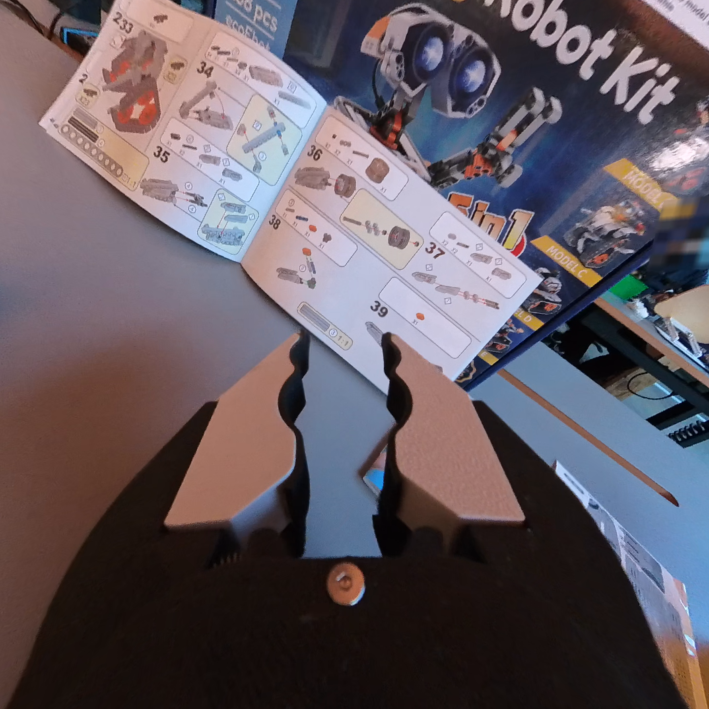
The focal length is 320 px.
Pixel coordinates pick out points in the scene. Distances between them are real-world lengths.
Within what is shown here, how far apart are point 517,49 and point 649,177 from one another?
3.75 inches

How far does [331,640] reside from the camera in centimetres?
4.3

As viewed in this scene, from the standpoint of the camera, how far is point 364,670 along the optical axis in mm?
41

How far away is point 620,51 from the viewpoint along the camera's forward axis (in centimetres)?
15.6

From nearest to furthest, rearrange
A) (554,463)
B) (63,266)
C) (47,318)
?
(47,318) < (63,266) < (554,463)

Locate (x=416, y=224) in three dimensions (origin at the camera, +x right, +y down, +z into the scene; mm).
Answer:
(40, -85, 214)

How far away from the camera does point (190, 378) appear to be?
0.169m

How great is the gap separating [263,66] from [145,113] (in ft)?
0.299

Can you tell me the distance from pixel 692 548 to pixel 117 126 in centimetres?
62.0

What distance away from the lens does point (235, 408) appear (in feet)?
0.296

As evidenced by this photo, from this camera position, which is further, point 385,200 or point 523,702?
point 385,200

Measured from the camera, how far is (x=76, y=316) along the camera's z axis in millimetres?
160

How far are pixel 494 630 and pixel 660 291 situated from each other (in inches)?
86.22

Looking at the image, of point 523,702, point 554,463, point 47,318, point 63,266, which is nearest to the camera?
point 523,702

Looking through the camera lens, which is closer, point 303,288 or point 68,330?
point 68,330

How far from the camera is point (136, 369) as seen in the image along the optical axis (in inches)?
6.21

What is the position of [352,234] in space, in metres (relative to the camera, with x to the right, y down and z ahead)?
(-0.002, -0.081, 0.220)

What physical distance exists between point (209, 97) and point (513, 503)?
0.890 ft

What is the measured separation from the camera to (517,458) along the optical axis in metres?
0.076

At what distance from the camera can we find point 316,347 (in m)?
0.233

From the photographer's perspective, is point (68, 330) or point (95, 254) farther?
point (95, 254)

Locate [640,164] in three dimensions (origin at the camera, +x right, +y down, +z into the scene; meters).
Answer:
(0.148, -0.099, 0.171)

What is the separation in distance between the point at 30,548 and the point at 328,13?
294 millimetres
